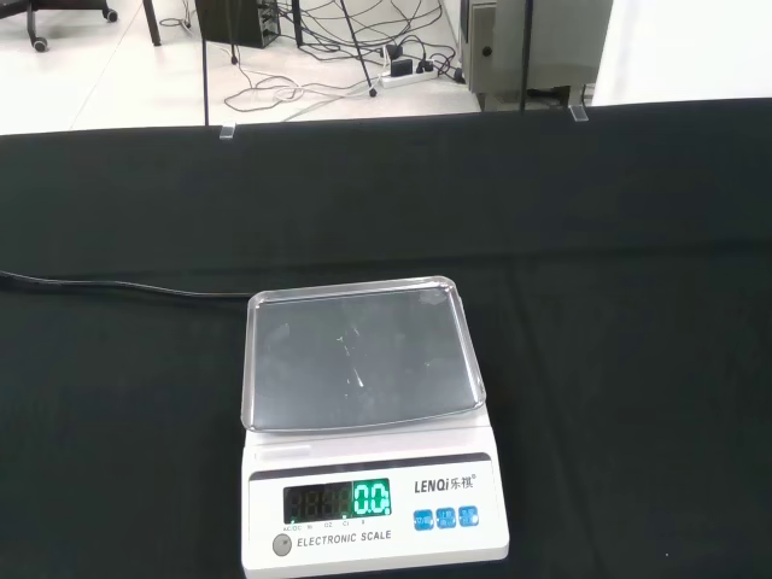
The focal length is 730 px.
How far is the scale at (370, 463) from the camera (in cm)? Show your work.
Physical size ≈ 18.1 cm
Edge pixels: (246, 437), (488, 416)
Size in pixels = √((488 - 246)² + (437 - 416)²) = 243 px
Depth = focal length × physical size / size in pixels = 730 × 18.1 / 243 = 54.4 cm
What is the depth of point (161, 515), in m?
0.57
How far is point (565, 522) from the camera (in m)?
0.56
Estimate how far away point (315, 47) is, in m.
2.92
